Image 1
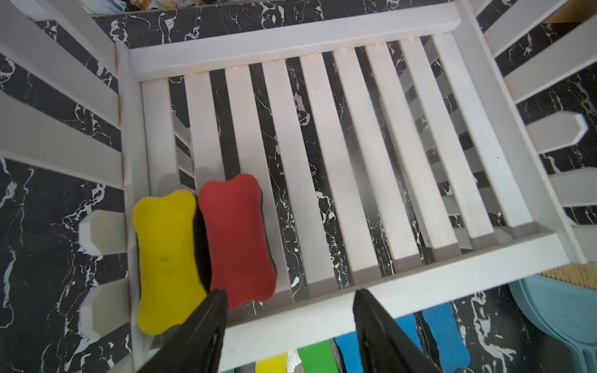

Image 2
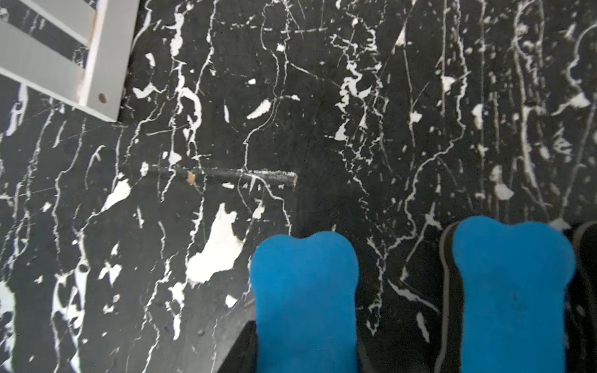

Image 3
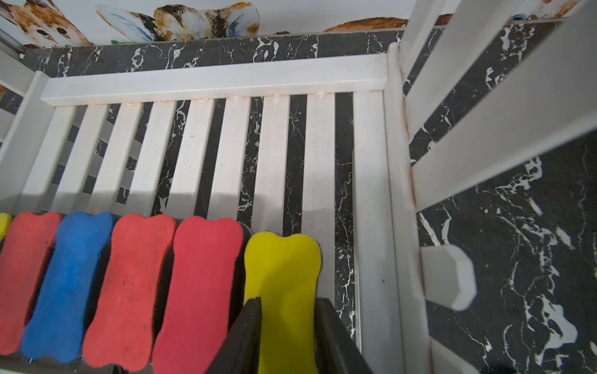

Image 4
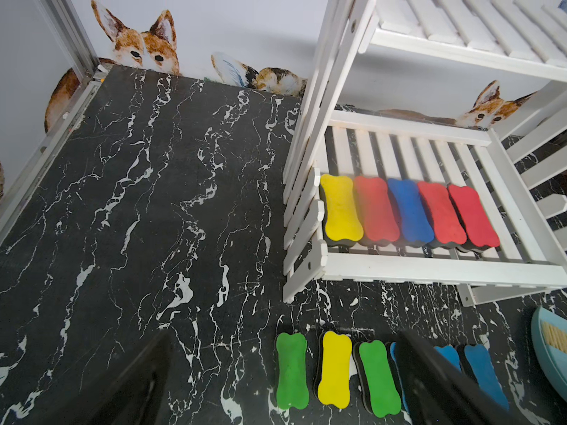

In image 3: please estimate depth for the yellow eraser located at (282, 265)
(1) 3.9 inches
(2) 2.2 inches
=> 1
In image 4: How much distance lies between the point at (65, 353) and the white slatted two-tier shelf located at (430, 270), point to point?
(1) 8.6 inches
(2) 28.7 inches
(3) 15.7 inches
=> 3
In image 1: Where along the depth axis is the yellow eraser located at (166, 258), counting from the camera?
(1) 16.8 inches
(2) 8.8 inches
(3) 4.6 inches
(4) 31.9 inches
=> 3
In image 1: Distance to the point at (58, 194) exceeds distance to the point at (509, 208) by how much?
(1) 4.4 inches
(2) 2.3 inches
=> 1
